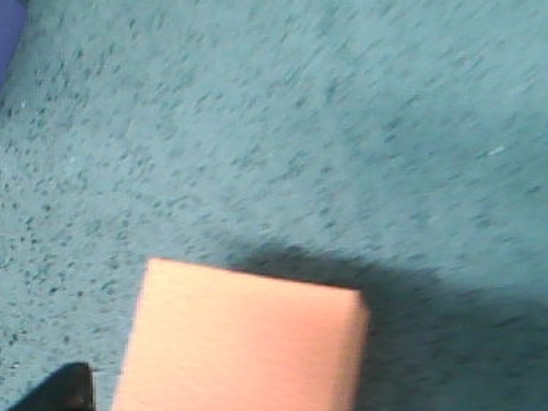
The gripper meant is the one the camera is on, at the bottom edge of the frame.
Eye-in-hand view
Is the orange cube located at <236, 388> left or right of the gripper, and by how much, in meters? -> Around 0.023 meters left.
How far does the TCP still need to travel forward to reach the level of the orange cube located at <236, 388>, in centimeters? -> 6.6 centimeters from the fingertips.
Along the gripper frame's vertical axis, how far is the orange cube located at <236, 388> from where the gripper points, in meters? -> It's 0.041 meters down in the gripper's frame.
